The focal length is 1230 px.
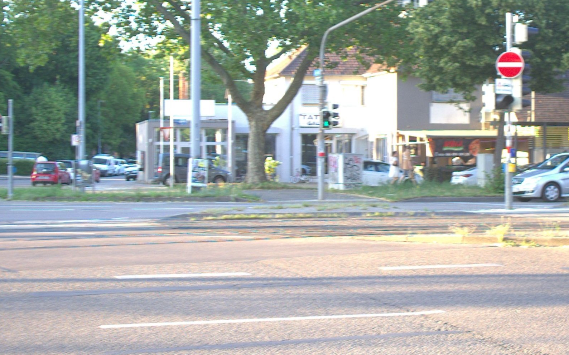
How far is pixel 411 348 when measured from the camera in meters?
8.03

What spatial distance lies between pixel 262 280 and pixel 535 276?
107 inches

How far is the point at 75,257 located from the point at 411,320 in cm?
489

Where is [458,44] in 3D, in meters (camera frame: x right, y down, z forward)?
(5.78, -4.37, 40.57)

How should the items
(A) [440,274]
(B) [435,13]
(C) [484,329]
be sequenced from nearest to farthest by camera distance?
(C) [484,329]
(A) [440,274]
(B) [435,13]

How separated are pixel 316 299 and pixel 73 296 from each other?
202cm

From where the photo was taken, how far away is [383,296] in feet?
34.7

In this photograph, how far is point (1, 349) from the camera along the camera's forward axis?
7728 millimetres

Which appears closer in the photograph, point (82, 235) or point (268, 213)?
point (82, 235)

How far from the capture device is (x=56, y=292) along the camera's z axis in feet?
33.9

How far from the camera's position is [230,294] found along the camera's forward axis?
33.8ft

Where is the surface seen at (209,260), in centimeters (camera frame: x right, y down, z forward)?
(-78, 86, 1279)

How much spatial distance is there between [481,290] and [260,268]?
2399mm

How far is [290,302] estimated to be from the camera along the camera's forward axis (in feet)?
32.8

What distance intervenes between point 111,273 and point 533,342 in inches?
188

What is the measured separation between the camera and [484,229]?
16.7 meters

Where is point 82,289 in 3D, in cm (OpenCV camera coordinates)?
(-174, 95, 1057)

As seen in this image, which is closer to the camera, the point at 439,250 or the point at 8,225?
the point at 439,250

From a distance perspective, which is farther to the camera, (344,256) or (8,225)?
(8,225)

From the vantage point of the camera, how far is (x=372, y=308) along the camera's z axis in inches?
386

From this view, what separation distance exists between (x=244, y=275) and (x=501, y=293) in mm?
2483

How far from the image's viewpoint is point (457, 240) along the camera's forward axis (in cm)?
1563

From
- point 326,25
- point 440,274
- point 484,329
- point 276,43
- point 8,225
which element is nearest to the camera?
point 484,329
